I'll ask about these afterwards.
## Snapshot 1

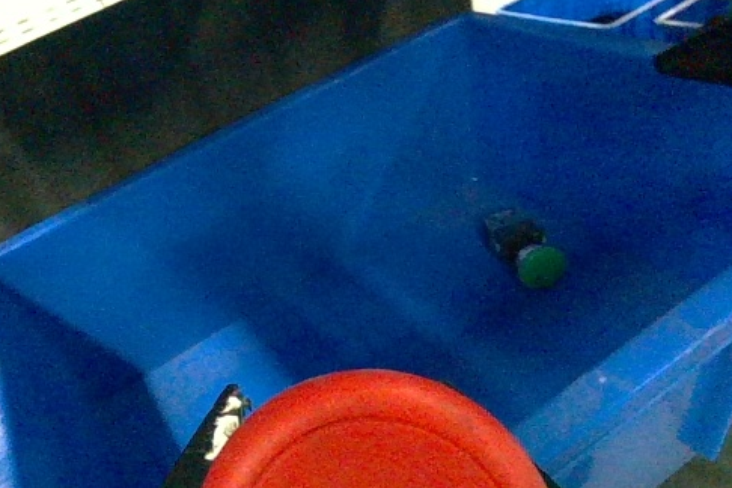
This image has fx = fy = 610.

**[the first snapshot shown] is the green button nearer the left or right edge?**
right

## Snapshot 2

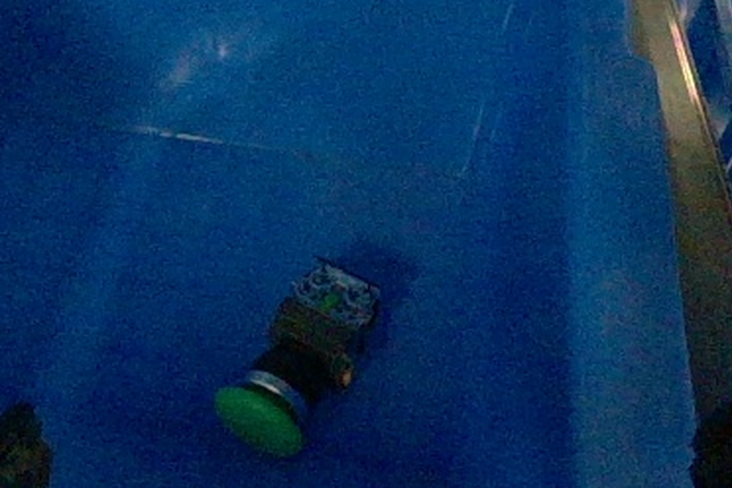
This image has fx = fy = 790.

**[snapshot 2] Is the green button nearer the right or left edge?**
left

